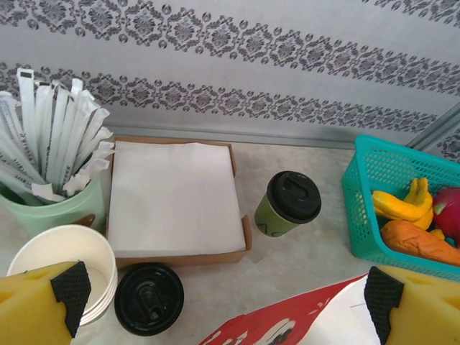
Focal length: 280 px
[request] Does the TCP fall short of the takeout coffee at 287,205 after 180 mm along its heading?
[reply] yes
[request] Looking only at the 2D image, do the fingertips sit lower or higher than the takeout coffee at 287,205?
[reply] lower
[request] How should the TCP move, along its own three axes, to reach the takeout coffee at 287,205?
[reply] right 88 mm; down 147 mm; forward 281 mm
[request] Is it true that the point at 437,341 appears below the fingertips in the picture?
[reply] yes
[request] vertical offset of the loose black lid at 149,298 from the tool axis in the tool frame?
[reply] down 248 mm
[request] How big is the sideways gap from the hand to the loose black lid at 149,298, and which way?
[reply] left 106 mm
